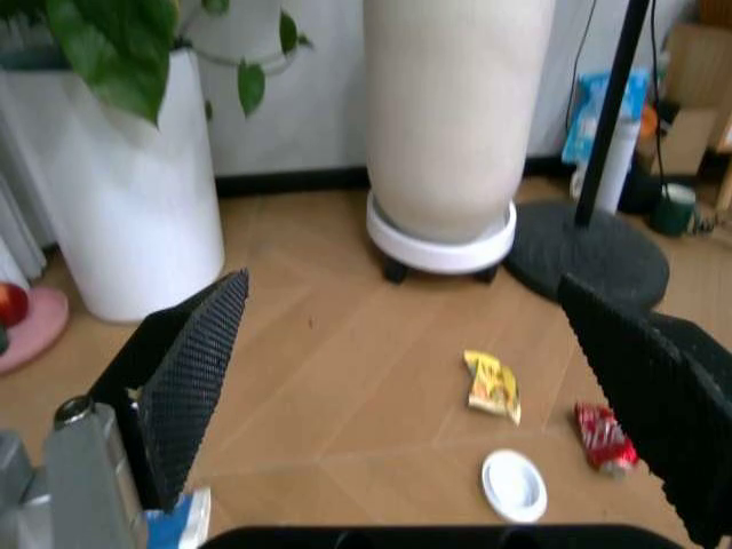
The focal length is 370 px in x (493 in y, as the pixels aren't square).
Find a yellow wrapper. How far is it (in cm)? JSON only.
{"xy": [493, 384], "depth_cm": 69.0}
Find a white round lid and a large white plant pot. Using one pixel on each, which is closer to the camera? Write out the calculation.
White round lid: pixel (512, 485), depth ≈ 56.4 cm
Large white plant pot: pixel (442, 113), depth ≈ 71.2 cm
Comparison: 56.4 < 71.2
Closer: white round lid
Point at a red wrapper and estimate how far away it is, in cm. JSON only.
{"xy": [601, 437], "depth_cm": 58.5}
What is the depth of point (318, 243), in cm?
106.7
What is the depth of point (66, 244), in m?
0.769
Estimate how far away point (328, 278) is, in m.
0.953
